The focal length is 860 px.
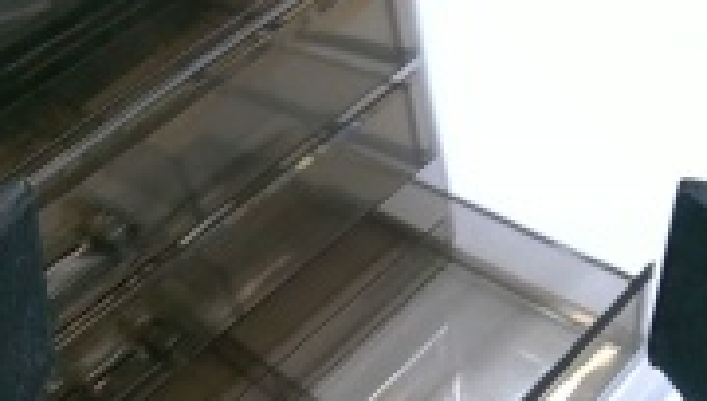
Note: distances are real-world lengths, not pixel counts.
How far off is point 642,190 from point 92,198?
18.3 cm

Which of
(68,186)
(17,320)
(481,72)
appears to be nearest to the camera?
(17,320)

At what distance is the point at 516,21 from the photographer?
384 mm

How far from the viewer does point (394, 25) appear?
0.230 metres

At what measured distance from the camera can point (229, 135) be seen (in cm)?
20.0

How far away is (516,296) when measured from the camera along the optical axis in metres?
0.257

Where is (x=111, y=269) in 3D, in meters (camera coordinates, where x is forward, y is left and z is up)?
(0.183, 0.053, -0.015)

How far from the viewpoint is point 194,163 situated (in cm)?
19.5

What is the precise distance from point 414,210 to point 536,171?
0.188 feet

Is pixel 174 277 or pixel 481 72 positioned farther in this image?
pixel 481 72

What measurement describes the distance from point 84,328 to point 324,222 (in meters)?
0.074

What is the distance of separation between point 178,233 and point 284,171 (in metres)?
0.034

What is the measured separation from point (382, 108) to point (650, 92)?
0.135 metres

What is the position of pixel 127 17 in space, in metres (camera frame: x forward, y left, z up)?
(0.278, 0.073, 0.058)

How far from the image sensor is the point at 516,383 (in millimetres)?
233

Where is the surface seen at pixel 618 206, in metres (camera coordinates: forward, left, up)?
(0.280, -0.085, -0.003)

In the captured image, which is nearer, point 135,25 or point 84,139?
point 84,139

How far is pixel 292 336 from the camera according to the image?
0.260m

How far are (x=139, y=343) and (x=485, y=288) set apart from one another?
0.365 feet

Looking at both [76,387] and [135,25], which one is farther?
[135,25]

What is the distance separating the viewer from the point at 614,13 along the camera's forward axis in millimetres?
372

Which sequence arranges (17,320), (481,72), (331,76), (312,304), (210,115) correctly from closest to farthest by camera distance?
(17,320), (210,115), (331,76), (312,304), (481,72)

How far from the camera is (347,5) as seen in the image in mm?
218
